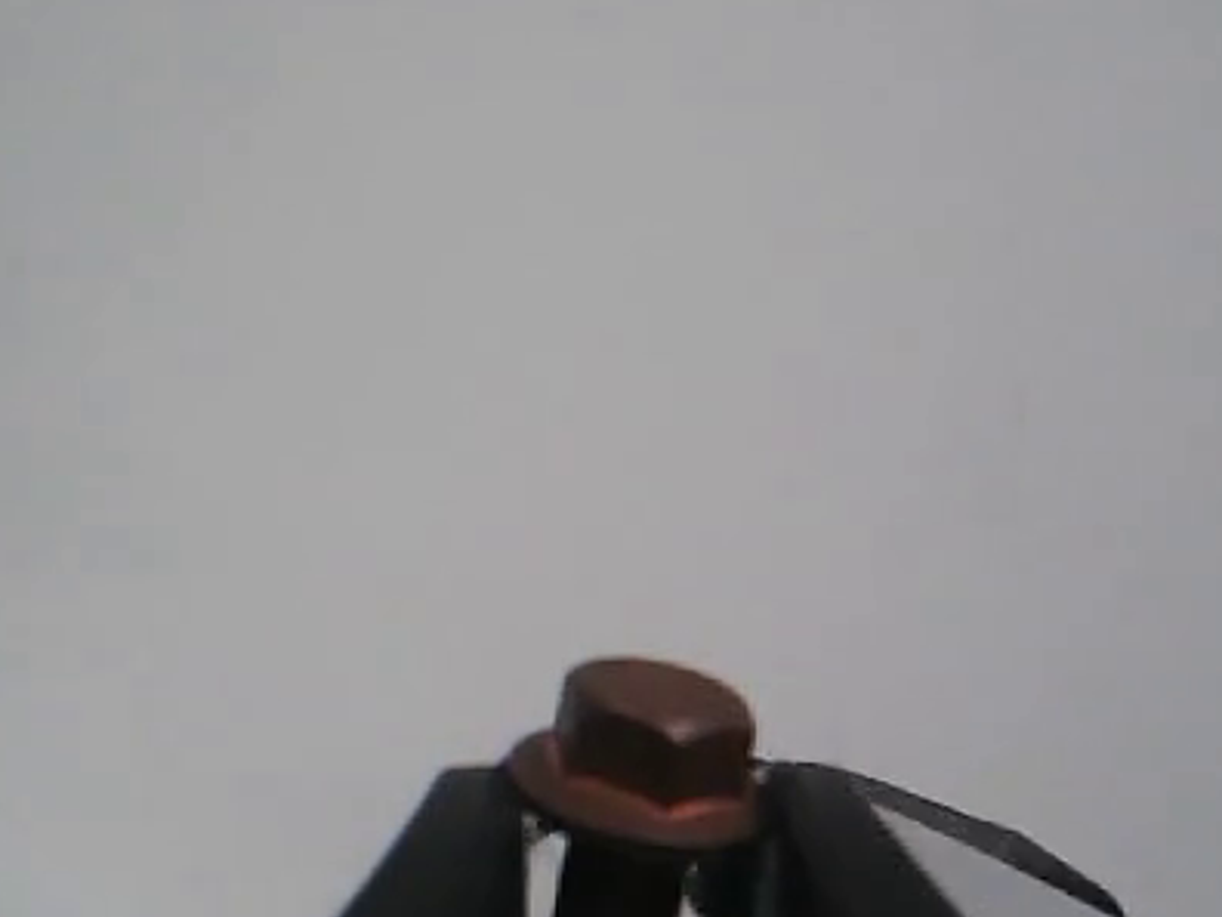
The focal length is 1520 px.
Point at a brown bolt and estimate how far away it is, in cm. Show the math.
Location: (646, 754)
Edges: (554, 730), (755, 779)
Apparent span = √((755 − 554)² + (779 − 730)²) = 207 px
True span ≈ 1.5 cm
Distance = focal length × true span / apparent span = 1520 × 1.5 / 207 = 11.0 cm
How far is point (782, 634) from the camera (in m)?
0.706
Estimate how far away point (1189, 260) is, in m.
0.671
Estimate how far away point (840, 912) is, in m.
0.091
